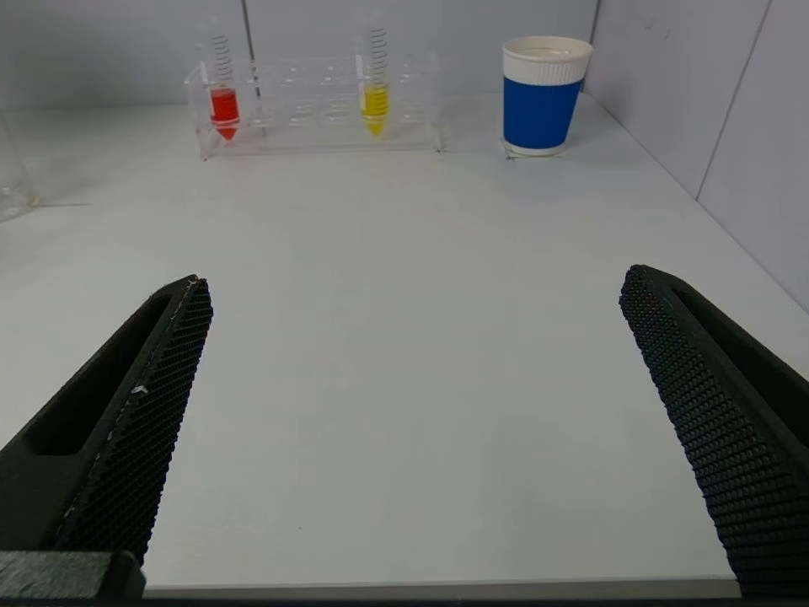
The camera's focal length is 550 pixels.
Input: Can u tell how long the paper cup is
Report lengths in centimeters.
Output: 10.9 centimeters
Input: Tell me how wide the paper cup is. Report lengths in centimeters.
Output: 6.3 centimeters
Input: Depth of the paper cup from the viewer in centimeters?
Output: 45.3 centimeters
